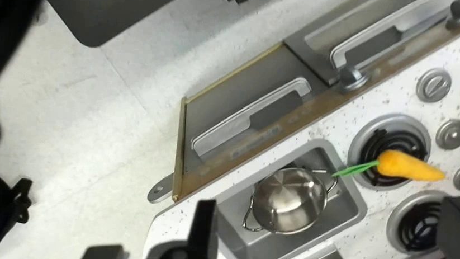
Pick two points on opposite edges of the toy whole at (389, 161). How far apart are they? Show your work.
Actual span ≈ 4.3 cm
Opposite edges: (388, 177), (390, 149)
Apparent span = sqrt((390 - 388)^2 + (177 - 149)^2) = 28 px
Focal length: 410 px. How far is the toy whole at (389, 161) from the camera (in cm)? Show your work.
Depth = focal length * actual span / apparent span = 410 * 4.3 / 28 = 63.0 cm
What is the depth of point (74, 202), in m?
1.339
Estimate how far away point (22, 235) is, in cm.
135.7
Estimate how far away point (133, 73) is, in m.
1.179
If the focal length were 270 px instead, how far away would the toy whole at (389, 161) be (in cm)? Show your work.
Depth = focal length * actual span / apparent span = 270 * 4.3 / 28 = 41.5 cm
